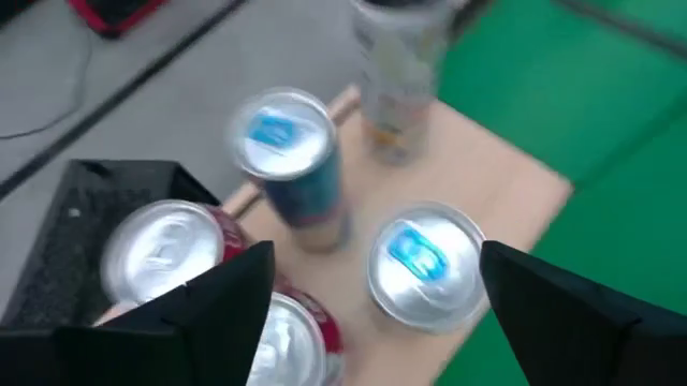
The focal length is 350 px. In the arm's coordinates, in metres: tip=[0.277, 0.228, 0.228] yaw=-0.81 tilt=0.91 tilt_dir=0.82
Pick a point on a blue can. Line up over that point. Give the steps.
Blue can: pixel (426, 269)
Where the gripper would land: (379, 289)
Error right in the image ≈ 0.019 m
Error up in the image ≈ 0.007 m
Image right, in the arm's axes = (cos(yaw), sin(yaw)) = (cos(-0.81), sin(-0.81)) = (0.689, -0.724)
Image up, in the arm's axes = (-sin(yaw), cos(yaw)) = (0.724, 0.689)
Move = error right × image right + error up × image up = 0.019 × (0.689, -0.724) + 0.007 × (0.724, 0.689) = (0.018, -0.009) m
Goal = tip + move = (0.277, 0.228) + (0.018, -0.009) = (0.295, 0.219) m
Length of the move = √(0.018² + (-0.009)²) = 0.02012 m
Already lined up (within 0.02 m)? 0.02012 ≥ 0.02, so no
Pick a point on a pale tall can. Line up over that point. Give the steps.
Pale tall can: pixel (396, 75)
Where the gripper would land: (379, 289)
Error right in the image ≈ 0.017 m
Error up in the image ≈ 0.127 m
Image right, in the arm's axes = (cos(yaw), sin(yaw)) = (cos(-0.81), sin(-0.81)) = (0.689, -0.724)
Image up, in the arm's axes = (-sin(yaw), cos(yaw)) = (0.724, 0.689)
Move = error right × image right + error up × image up = 0.017 × (0.689, -0.724) + 0.127 × (0.724, 0.689) = (0.104, 0.075) m
Goal = tip + move = (0.277, 0.228) + (0.104, 0.075) = (0.381, 0.303) m
Length of the move = √(0.104² + 0.075²) = 0.128 m
Already lined up (within 0.02 m)? 0.128 ≥ 0.02, so no
